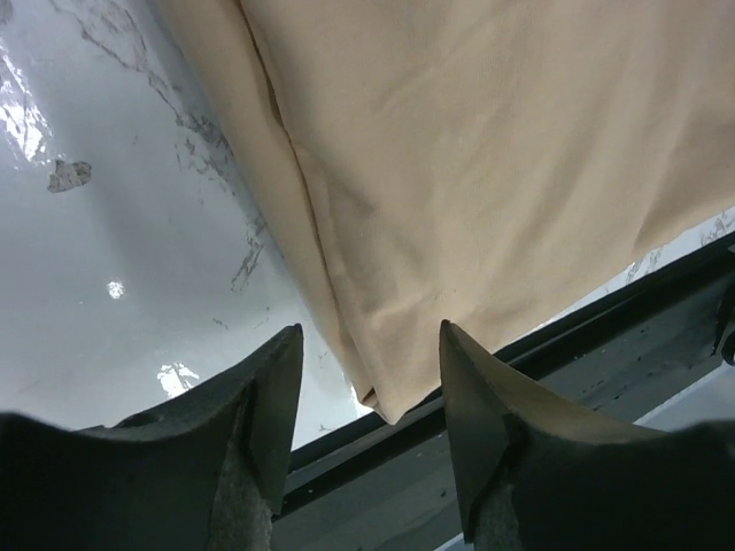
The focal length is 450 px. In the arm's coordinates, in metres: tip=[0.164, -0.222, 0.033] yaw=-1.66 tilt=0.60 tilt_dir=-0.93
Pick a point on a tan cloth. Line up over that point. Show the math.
Tan cloth: at (463, 161)
Where the gripper would land: (348, 309)
Gap right in the image ≈ 0.045 m
Gap up in the image ≈ 0.048 m
Image right, in the arm's axes = (cos(yaw), sin(yaw)) = (cos(-1.66), sin(-1.66)) = (-0.089, -0.996)
Image up, in the arm's axes = (-sin(yaw), cos(yaw)) = (0.996, -0.089)
Move = gap right × image right + gap up × image up = 0.045 × (-0.089, -0.996) + 0.048 × (0.996, -0.089) = (0.044, -0.049) m
New position = tip + move = (0.164, -0.222) + (0.044, -0.049) = (0.208, -0.271) m
Length of the move = √(0.044² + (-0.049)²) = 0.066 m
Lined up before moving (within 0.02 m)? 0.066 ≥ 0.02, so no
